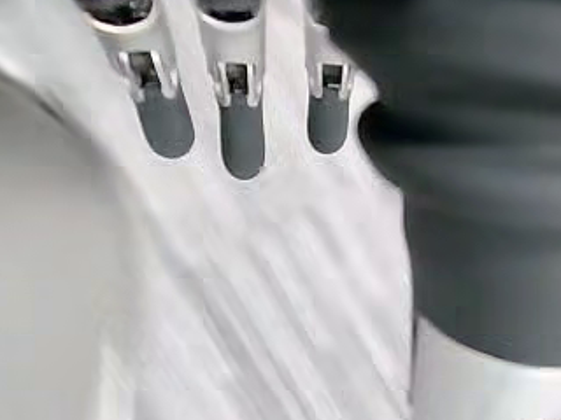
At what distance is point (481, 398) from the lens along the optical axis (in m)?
0.075

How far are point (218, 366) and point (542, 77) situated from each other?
2.097ft

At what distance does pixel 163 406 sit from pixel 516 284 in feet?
2.016

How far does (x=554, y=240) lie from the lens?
0.060 m

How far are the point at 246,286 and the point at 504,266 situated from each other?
2.030 feet

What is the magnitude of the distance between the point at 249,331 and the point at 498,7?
0.647 metres

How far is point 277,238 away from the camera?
0.697 metres

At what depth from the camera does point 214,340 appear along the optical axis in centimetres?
64.8

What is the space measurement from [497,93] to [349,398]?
724 millimetres

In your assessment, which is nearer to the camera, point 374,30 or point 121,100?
point 374,30

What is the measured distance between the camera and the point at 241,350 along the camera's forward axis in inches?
26.00

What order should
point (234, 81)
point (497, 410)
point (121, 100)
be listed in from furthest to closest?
point (121, 100)
point (234, 81)
point (497, 410)

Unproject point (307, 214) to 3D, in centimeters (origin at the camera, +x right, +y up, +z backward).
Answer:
(3.7, -0.5, -72.0)

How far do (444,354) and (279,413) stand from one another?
0.649 meters

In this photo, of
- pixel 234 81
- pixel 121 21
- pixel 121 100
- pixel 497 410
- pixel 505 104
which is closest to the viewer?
pixel 505 104

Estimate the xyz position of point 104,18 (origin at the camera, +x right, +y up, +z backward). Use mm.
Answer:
(-39, 42, -127)

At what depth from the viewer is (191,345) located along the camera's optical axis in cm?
63.5

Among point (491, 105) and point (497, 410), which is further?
point (497, 410)

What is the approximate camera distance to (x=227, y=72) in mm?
158

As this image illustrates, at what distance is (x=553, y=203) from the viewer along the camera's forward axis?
0.058 metres

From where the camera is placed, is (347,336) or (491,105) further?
(347,336)

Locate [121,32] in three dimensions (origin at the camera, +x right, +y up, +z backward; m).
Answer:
(-0.036, 0.040, -0.130)

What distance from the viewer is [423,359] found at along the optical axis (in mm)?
79
